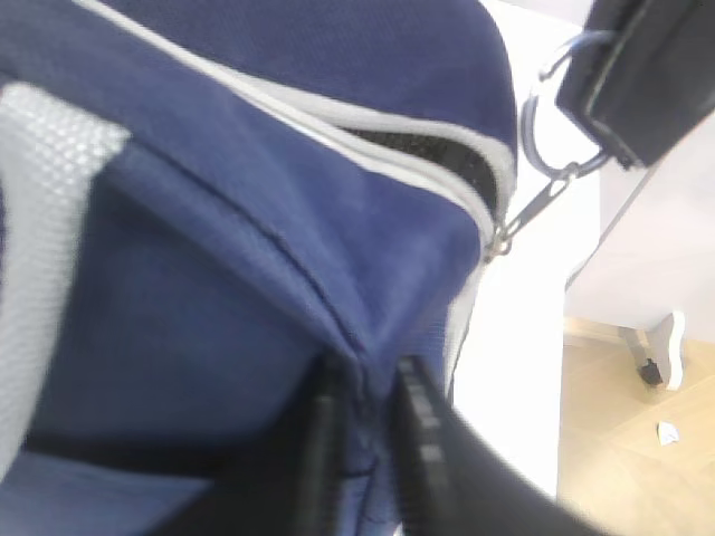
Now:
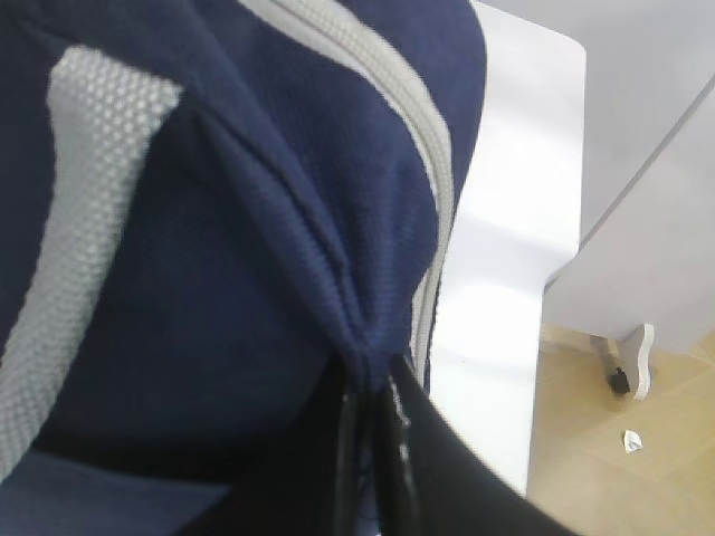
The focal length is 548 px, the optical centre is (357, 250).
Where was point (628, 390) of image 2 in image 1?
[660, 381]
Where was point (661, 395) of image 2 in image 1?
[695, 385]
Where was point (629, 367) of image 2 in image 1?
[660, 358]
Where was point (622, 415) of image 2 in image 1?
[656, 407]
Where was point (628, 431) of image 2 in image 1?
[663, 423]
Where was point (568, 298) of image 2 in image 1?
[592, 291]
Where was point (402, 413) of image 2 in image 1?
on the gripper
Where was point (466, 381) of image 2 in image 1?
[477, 381]
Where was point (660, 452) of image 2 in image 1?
[697, 443]
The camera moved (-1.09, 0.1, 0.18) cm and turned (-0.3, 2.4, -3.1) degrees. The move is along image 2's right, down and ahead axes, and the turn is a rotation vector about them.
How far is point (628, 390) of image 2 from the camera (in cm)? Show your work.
In image 1: (660, 381)
Lens distortion: small
Without the rotation = (660, 381) rotated by (0.3, -2.4, 3.1) degrees = (623, 390)
Shift in x = 623 − 628 = -5 px, too small to triangulate
Depth by eye ≈ 132.3 cm
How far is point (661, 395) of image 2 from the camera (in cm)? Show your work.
In image 1: (695, 385)
Lens distortion: small
Without the rotation = (695, 385) rotated by (0.3, -2.4, 3.1) degrees = (656, 396)
Shift in x = 656 − 661 = -5 px, too small to triangulate
Depth by eye ≈ 134.5 cm
